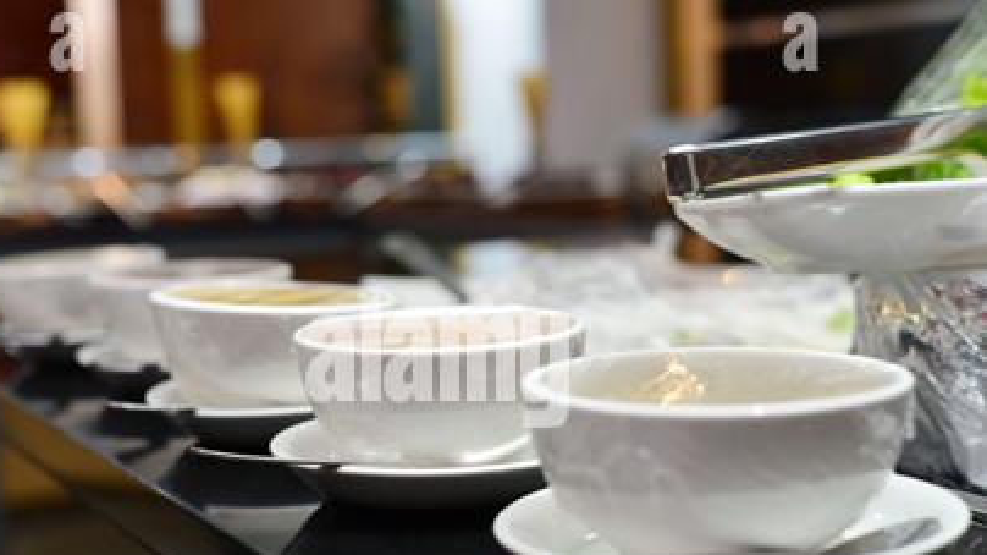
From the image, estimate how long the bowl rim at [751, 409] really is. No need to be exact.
13 cm
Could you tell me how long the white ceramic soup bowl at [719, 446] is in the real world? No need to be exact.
12 cm
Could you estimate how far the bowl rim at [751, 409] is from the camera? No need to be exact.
73 cm
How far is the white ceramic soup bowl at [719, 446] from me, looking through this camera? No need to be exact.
73 cm
